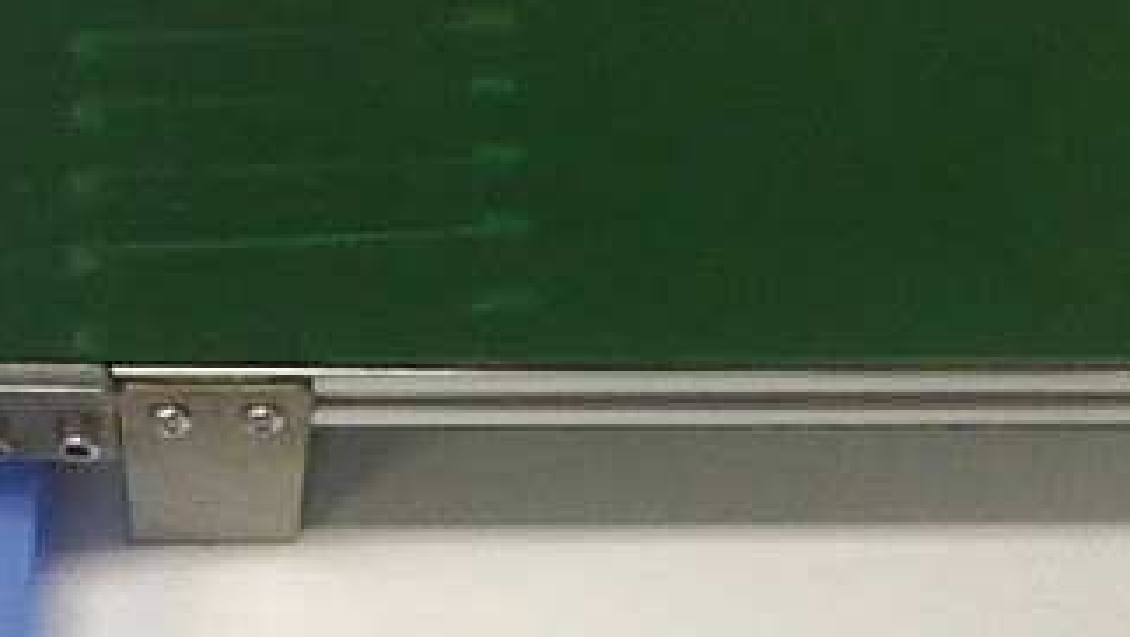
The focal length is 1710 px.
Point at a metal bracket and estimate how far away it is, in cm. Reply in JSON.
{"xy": [215, 453], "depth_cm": 30.9}
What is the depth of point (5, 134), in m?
0.30
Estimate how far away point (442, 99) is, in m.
0.31
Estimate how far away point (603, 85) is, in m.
0.31
